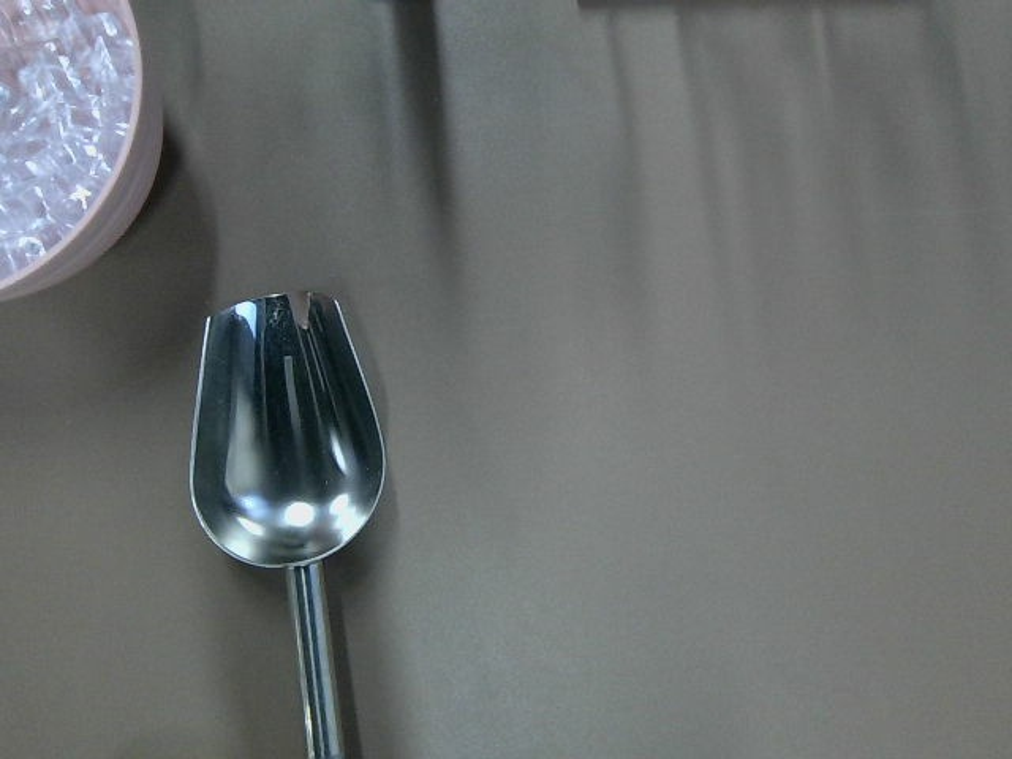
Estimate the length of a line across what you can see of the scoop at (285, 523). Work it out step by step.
Real size ≈ 8.0 cm
Edge pixels: (198, 518), (359, 528)
Size in the image = √((359 - 198)² + (528 - 518)²) = 161 px
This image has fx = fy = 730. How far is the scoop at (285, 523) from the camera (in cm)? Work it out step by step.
Distance = focal length × real size / size in the image = 730 × 8.0 / 161 = 36.3 cm
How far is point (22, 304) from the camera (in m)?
0.405
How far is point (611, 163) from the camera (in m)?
0.426
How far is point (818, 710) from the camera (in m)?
0.419
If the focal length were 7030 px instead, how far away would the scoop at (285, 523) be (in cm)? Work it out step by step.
Distance = focal length × real size / size in the image = 7030 × 8.0 / 161 = 349.3 cm
